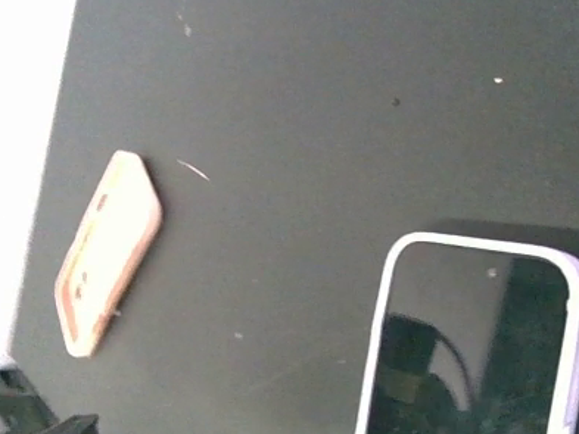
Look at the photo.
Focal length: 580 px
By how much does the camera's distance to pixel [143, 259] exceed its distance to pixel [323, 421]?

16 cm

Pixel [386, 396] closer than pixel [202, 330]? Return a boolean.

True

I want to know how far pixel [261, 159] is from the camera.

31 cm

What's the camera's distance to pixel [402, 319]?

20 cm

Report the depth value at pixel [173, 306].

36 cm

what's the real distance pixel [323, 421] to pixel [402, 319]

7 cm

